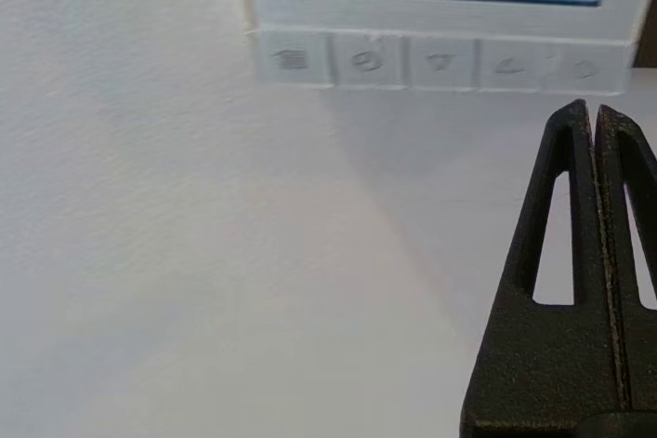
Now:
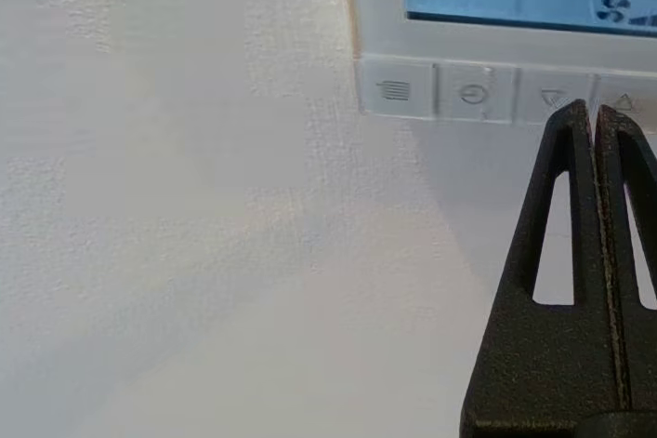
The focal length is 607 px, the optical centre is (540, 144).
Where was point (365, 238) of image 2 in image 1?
[291, 211]
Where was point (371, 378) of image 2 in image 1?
[314, 354]
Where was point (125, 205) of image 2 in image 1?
[52, 185]
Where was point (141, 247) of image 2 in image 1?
[72, 228]
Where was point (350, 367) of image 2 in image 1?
[292, 344]
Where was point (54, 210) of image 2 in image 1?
out of view
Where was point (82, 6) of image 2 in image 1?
out of view
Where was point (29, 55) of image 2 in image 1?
out of view
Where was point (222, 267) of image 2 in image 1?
[154, 245]
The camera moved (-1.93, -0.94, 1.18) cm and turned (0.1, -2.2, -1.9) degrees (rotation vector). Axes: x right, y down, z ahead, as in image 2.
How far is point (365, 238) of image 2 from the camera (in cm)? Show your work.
Match in image 1: (291, 211)
Lens distortion: small
Corrected for the turn = (291, 211) rotated by (-0.1, 2.2, 1.9) degrees = (316, 203)
Parallax in x = 316 − 365 = -49 px
Pixels from centre = 316 − 540 = -224 px
Depth = (focal length × move right − pixels from centre × move ahead) / parallax = (607 × (-1.93) − (-224) × 1.18) / (-49) = (-1171.51 − (-264.32)) / (-49) = -907.19 / (-49) = 18.5 cm
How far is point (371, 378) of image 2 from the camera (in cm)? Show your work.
Match in image 1: (314, 354)
Lens distortion: small
Corrected for the turn = (314, 354) rotated by (-0.1, 2.2, 1.9) degrees = (333, 345)
Parallax in x = 333 − 371 = -38 px
Pixels from centre = 333 − 540 = -207 px
Depth = (focal length × move right − pixels from centre × move ahead) / parallax = (607 × (-1.93) − (-207) × 1.18) / (-38) = (-1171.51 − (-244.26)) / (-38) = -927.25 / (-38) = 24.4 cm
